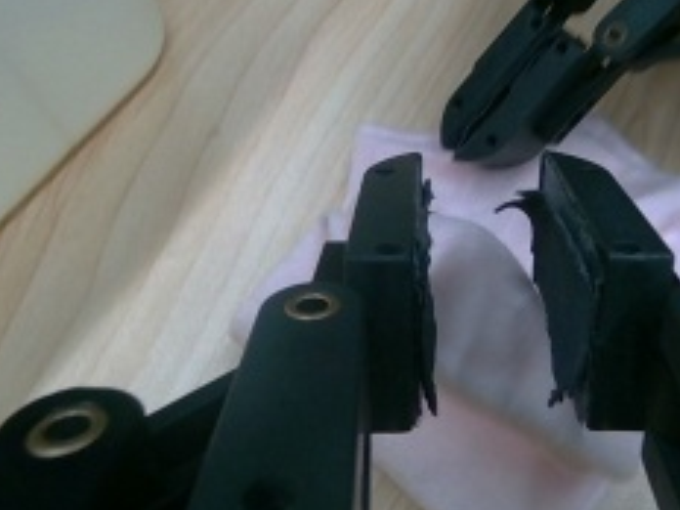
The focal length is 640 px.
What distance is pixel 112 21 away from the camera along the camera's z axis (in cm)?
18.2

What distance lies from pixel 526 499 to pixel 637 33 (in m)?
0.099

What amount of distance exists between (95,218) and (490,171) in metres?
0.109

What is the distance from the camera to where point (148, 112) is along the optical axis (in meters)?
0.201

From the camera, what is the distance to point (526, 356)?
9.8 centimetres

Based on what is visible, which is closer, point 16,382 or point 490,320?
point 490,320

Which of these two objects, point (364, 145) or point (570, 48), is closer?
point (570, 48)

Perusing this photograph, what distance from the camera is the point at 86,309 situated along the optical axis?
173 millimetres

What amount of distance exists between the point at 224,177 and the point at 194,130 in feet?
0.066

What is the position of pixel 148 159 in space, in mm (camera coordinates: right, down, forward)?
(-54, -28, 193)

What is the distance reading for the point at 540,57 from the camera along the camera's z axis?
139 millimetres

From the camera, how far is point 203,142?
0.193m

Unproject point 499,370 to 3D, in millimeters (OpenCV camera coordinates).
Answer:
(25, 18, 98)

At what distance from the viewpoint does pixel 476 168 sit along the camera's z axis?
0.168 m

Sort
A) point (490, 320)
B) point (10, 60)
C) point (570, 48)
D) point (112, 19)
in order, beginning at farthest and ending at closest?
point (112, 19), point (10, 60), point (570, 48), point (490, 320)

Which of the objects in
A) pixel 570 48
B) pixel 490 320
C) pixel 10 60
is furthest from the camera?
pixel 10 60

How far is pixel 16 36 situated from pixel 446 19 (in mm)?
123

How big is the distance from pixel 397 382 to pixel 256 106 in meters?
0.142

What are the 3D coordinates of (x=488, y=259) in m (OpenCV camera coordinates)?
(0.024, 0.001, 0.101)

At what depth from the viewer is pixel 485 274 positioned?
10.0 cm

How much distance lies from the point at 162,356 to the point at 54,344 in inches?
1.09

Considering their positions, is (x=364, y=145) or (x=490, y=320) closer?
(x=490, y=320)

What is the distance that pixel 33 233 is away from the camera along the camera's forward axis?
186mm
